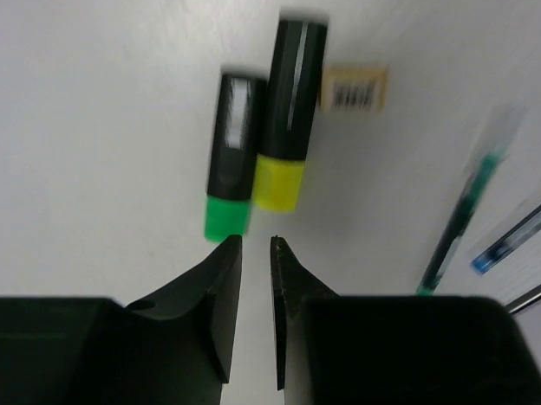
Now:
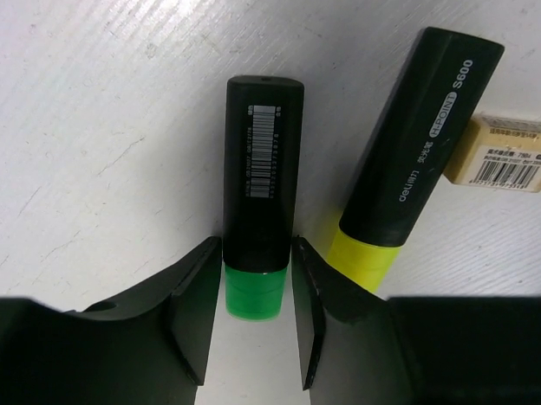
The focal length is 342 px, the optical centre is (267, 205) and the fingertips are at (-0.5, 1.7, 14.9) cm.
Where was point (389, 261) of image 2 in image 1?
[299, 172]
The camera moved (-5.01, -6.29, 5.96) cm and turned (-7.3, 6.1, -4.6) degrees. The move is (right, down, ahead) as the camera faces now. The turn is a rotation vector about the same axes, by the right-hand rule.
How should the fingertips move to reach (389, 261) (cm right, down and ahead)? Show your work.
In image 1: (299, 172)
Lens distortion: small
Corrected for the turn = (299, 172) rotated by (7.3, -6.1, 4.6) degrees = (267, 129)
Shift in y = 129 − 261 = -132 px
Pixels from centre = 129 − 205 = -76 px
Depth = (focal length × move down − pixels from centre × move ahead) ÷ shift = (342 × (-6.29) − (-76) × 5.96) ÷ (-132) = (-2151.18 − (-452.96)) ÷ (-132) = -1698.22 ÷ (-132) = 12.9 cm
Right of the camera = (x − centre x) × depth ÷ focal length = (389 − 267) × 12.9 ÷ 342 = 4.6 cm
Down from the camera = (y − centre y) × depth ÷ focal length = (261 − 205) × 12.9 ÷ 342 = 2.1 cm
Offset = (right, down, depth) − fingertips = (4.6, 2.1, 12.9) − (-0.5, 1.7, 14.9) = (5.1, 0.4, -2.0) cm
Between the fingers? no
